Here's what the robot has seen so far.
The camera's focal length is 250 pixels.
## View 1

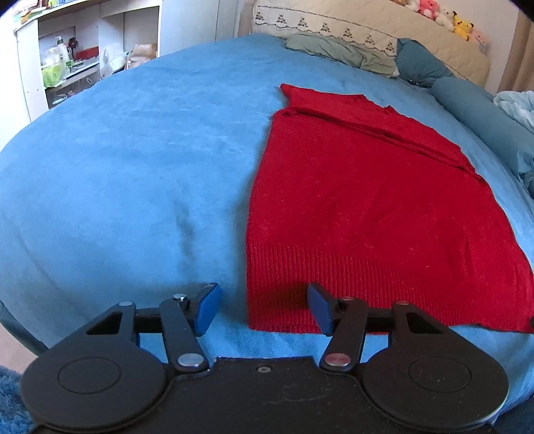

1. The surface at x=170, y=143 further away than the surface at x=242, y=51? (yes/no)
no
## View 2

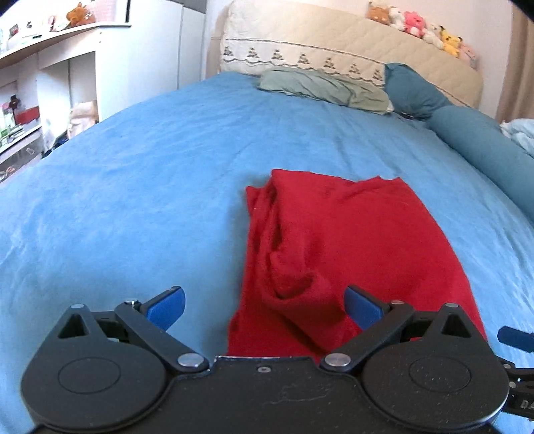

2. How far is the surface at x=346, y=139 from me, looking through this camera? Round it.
52 centimetres
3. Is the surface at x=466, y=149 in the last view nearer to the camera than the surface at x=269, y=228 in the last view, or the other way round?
the surface at x=269, y=228 in the last view
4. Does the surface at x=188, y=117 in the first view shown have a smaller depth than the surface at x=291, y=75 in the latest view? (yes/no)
yes
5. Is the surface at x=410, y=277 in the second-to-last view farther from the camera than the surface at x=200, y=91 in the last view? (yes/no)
no
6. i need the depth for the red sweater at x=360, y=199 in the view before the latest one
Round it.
22 centimetres
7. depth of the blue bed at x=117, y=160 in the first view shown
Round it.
22 centimetres
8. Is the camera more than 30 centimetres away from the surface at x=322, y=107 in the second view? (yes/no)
yes
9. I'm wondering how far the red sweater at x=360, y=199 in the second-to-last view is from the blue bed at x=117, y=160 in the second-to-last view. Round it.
25 centimetres
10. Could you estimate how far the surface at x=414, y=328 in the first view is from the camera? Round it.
8 centimetres
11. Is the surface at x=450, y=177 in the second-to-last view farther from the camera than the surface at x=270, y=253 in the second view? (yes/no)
yes
